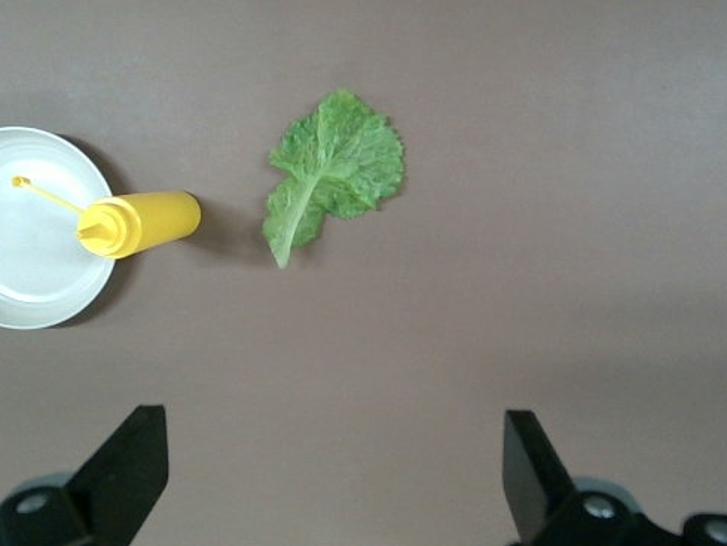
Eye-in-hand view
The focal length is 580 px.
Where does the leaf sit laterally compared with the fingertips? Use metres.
Left by 0.022 m

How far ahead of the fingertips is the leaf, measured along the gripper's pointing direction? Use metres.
~0.396 m

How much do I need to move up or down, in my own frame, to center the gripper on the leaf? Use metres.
Up by 0.070 m

